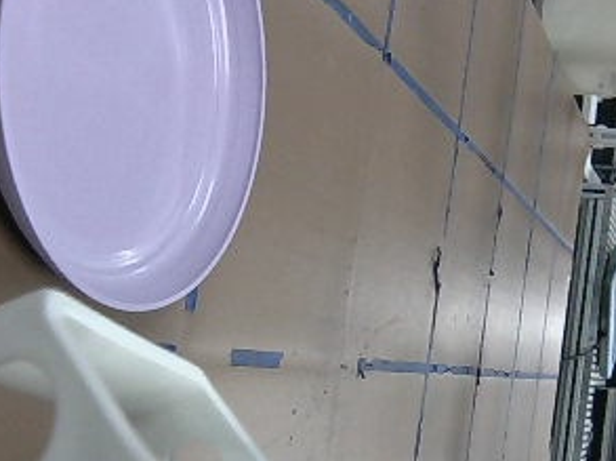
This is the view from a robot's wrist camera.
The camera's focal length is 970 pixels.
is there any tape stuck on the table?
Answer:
yes, there are strips of tape on the tabletop.
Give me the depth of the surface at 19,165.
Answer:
0.428 m.
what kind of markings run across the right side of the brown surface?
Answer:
thin dark lines and blue strips
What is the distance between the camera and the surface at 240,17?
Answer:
Approximately 0.527 m.
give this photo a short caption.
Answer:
purple plate on a brown table
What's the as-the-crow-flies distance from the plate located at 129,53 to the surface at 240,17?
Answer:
Around 0.074 m.
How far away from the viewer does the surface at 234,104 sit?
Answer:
Its depth is about 0.539 m.
